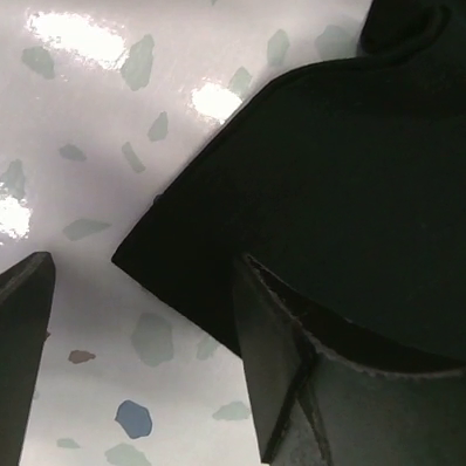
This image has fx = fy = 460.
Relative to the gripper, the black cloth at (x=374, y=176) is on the right.
